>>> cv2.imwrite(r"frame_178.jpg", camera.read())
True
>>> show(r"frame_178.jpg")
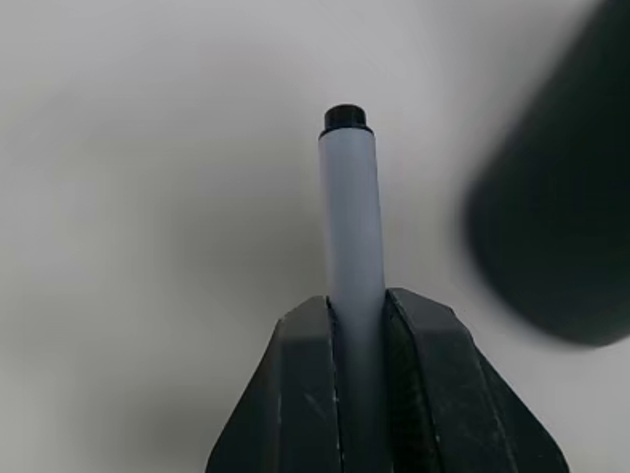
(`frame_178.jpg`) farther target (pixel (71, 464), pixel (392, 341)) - pixel (71, 464)
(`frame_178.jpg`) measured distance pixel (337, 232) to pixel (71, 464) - 0.06 metres
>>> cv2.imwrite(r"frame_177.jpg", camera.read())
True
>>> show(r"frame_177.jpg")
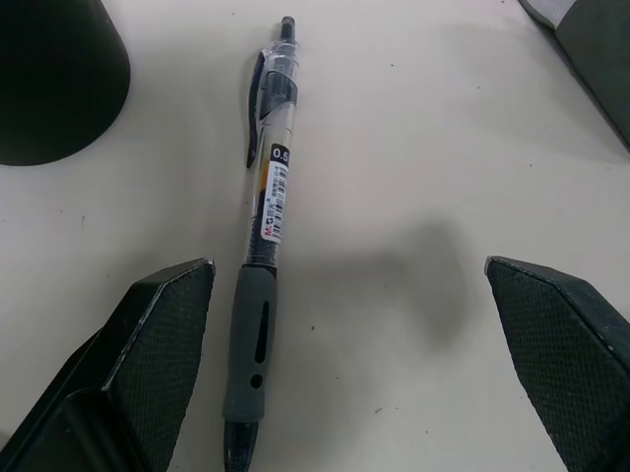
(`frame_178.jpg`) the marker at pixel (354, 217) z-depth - 0.09 metres
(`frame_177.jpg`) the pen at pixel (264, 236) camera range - 0.11 metres
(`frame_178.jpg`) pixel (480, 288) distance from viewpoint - 0.16 metres
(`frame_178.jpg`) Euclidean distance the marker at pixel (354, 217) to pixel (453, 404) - 0.04 metres
